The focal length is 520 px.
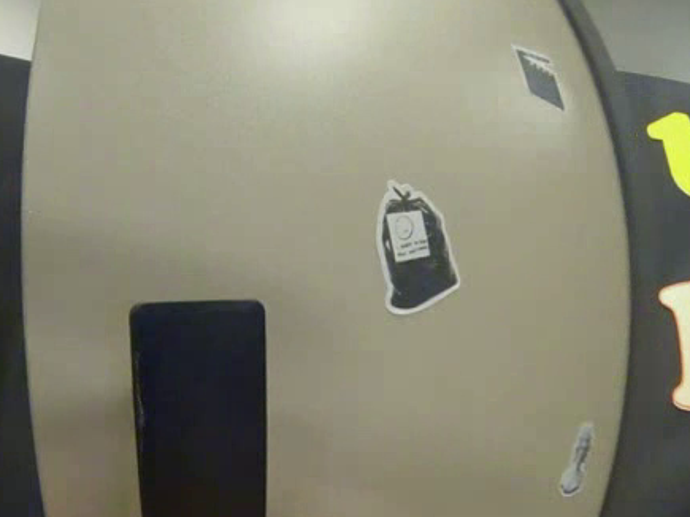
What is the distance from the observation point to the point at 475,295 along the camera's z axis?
0.189 metres

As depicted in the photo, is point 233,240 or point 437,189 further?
point 437,189

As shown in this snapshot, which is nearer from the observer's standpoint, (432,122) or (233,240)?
(233,240)

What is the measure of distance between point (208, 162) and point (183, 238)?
2.7cm

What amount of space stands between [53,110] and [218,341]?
8.5 centimetres

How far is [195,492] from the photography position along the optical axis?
0.315ft

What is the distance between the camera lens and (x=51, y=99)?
4.62 inches

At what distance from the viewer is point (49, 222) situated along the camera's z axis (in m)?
0.113

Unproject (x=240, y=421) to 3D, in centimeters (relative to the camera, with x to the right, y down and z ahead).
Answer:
(-2.2, 4.0, 10.4)

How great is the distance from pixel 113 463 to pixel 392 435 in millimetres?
92

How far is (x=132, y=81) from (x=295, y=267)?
78mm

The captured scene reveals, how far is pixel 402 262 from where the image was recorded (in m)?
0.170

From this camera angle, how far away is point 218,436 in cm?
10.1

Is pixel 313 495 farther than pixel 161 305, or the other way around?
pixel 313 495

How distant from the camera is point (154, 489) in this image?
0.092m

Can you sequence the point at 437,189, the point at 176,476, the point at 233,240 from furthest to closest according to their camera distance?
the point at 437,189 → the point at 233,240 → the point at 176,476

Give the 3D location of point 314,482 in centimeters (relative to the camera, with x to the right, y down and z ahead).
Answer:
(-0.7, 7.7, 14.3)

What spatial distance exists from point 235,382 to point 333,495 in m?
0.071

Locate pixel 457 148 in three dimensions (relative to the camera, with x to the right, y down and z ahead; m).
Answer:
(0.045, -0.050, 0.193)

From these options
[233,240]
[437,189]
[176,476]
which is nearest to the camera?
[176,476]

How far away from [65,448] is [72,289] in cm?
4.7

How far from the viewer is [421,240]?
0.176 meters

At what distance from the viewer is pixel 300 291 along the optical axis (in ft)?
0.483
